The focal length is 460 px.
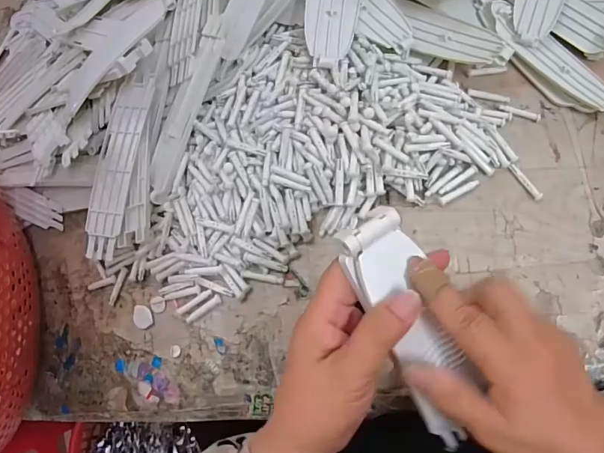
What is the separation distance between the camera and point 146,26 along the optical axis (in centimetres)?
38.0

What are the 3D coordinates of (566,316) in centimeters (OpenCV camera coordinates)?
(21.2, 6.9, 32.3)

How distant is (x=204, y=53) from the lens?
1.354 ft

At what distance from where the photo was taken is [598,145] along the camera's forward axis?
1.178 ft

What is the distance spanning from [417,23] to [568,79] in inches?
6.06

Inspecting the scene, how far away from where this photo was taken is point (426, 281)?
233 mm

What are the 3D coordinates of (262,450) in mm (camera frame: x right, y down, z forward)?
(-28, 129, 250)

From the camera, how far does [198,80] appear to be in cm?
41.4

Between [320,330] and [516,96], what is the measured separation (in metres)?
0.30

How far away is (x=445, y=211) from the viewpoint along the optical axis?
1.230 ft

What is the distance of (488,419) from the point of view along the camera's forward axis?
0.21m

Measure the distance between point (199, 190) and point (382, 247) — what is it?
22.9 centimetres

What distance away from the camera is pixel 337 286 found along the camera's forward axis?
254mm

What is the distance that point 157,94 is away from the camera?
17.79 inches

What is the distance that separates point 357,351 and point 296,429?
0.06 meters

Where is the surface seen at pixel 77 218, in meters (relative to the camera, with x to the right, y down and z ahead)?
(-0.267, -0.020, 0.498)
